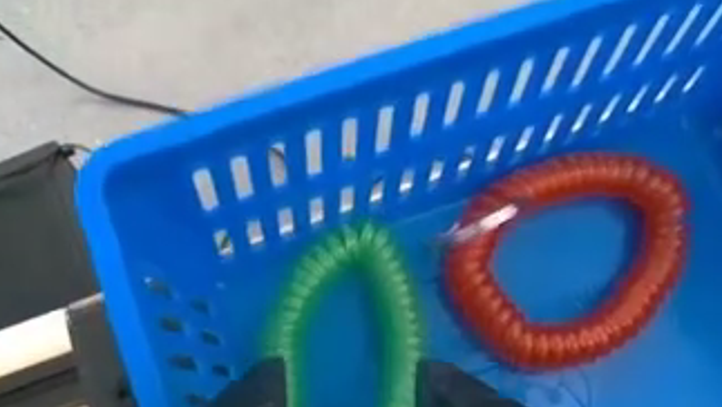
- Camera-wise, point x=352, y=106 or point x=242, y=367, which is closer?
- Point x=352, y=106
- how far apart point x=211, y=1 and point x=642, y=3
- 125.4 centimeters
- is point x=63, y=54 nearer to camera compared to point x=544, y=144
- No
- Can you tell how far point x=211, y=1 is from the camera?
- 130.7 centimeters
